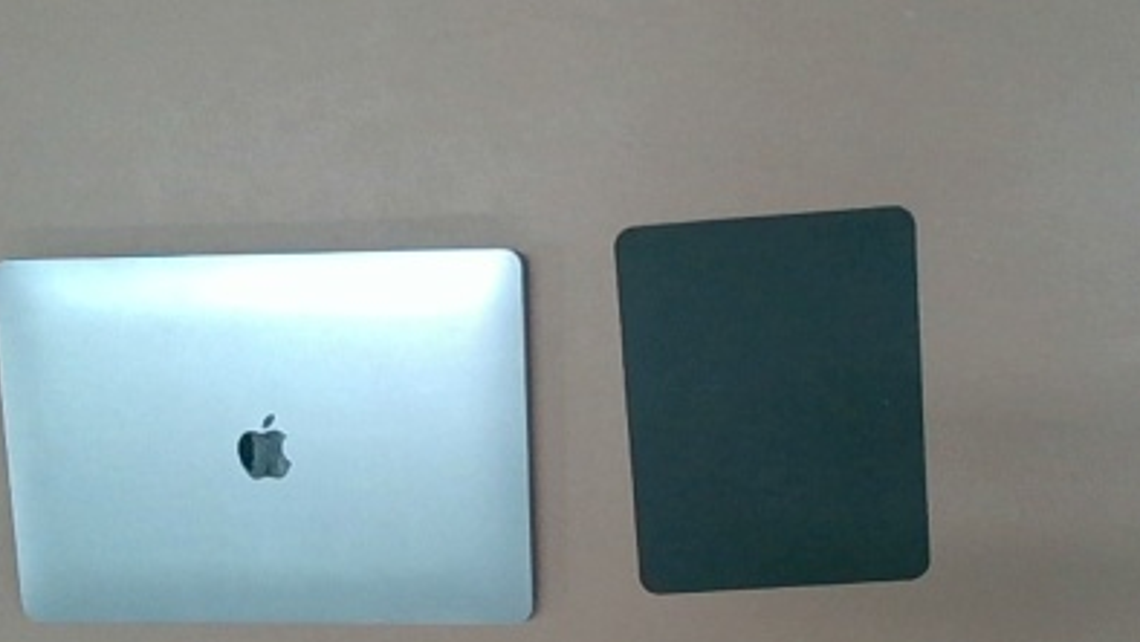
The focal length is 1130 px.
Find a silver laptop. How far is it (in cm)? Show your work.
Position in the image: (253, 435)
Endpoints: (8, 447), (528, 435)
Span in pixels = sqrt((528 - 8)**2 + (447 - 435)**2) = 520 px
Physical span ~ 30.6 cm
Distance = focal length * physical span / span in pixels = 1130 * 30.6 / 520 = 66.5 cm
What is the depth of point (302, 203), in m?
0.628
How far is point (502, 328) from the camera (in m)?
0.621
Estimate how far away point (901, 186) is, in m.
0.610
